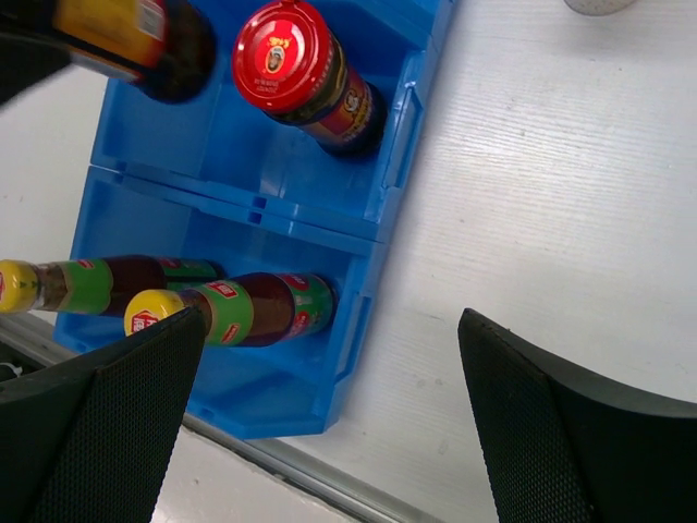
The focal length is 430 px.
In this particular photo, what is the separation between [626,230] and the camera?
29.9cm

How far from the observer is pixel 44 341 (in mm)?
536

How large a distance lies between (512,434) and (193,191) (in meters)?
0.270

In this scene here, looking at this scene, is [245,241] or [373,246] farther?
[245,241]

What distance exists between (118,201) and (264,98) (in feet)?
0.627

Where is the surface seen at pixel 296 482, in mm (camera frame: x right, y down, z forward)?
(-48, 198, 392)

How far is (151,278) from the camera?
0.336 meters

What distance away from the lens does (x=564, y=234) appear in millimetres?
314

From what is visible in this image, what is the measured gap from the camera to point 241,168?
1.384ft

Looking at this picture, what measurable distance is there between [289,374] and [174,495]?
0.196m

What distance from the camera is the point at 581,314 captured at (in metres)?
0.309

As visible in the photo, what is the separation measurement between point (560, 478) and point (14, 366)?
656 mm

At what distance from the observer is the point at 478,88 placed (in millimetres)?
340

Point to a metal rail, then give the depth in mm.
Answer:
(284,470), 398 mm

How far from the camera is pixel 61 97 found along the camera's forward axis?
1.743ft

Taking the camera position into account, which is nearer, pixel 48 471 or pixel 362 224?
pixel 48 471

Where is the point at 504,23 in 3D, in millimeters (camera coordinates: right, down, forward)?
(123, -193, 334)

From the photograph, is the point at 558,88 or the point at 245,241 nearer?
the point at 558,88
